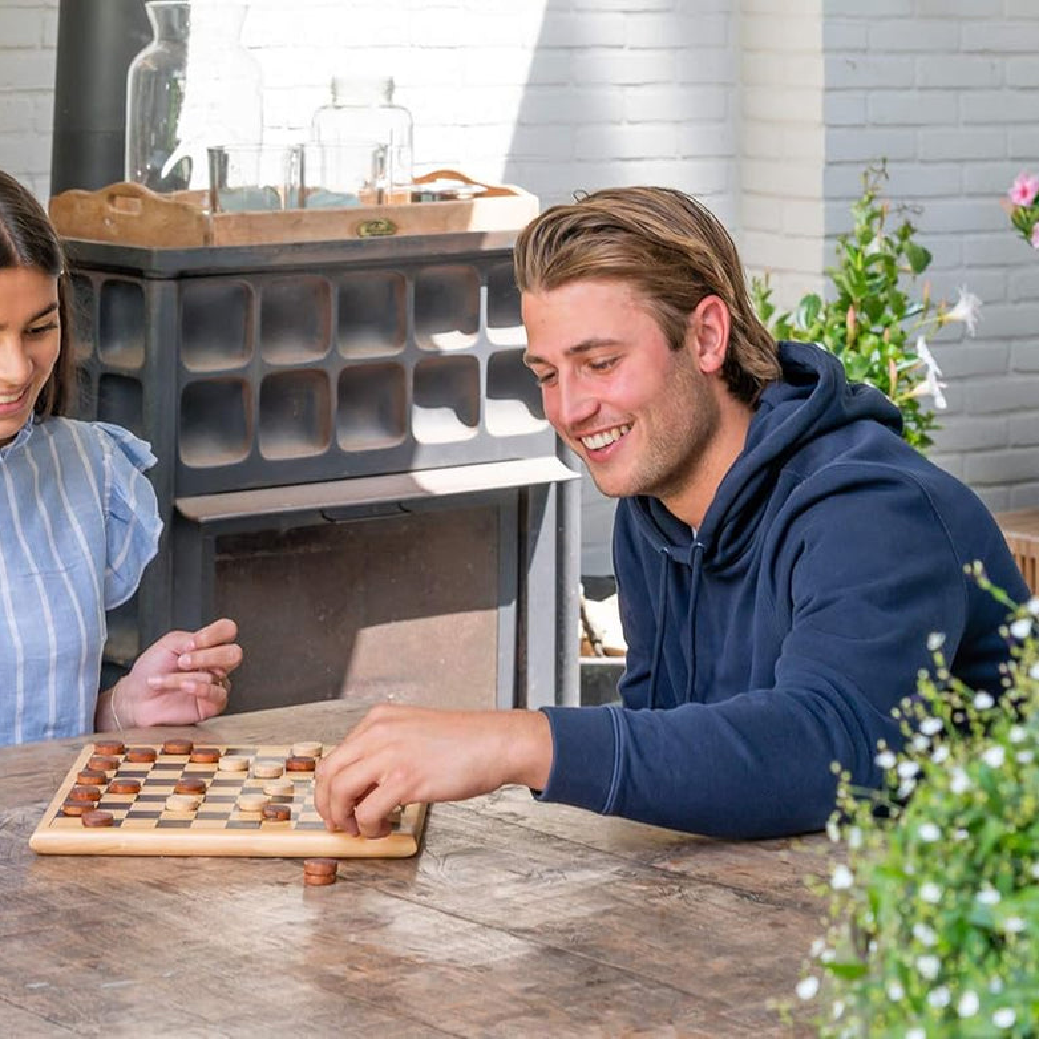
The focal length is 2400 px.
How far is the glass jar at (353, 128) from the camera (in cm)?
433.2
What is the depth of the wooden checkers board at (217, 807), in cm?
210.9
